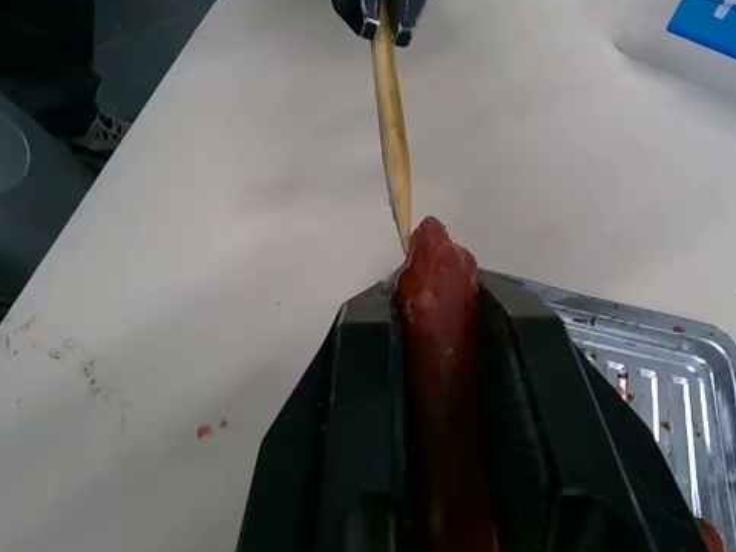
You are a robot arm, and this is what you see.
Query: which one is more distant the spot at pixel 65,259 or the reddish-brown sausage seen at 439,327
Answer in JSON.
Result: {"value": "spot at pixel 65,259"}
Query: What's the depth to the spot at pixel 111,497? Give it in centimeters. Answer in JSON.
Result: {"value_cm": 17.8}
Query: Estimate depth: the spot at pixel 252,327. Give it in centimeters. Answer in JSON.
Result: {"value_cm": 20.7}
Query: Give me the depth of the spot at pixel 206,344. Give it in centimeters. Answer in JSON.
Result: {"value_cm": 20.3}
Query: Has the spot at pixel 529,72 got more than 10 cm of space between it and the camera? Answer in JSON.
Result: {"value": true}
